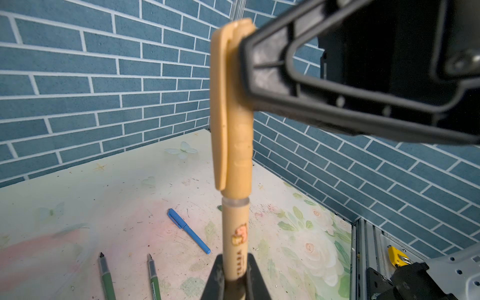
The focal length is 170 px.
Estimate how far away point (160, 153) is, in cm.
56.6
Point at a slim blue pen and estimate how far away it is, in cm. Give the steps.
Pixel: (174, 216)
Opposite edges: (168, 210), (209, 253)
Size in the image = √((209 − 168)² + (253 − 210)²) = 59 px
True size ≈ 13.3 cm
Depth = focal length × true size / size in the image = 170 × 13.3 / 59 = 38.3 cm
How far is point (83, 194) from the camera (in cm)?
38.3
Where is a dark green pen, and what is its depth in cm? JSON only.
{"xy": [104, 267], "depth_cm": 29.0}
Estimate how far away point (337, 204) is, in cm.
63.9
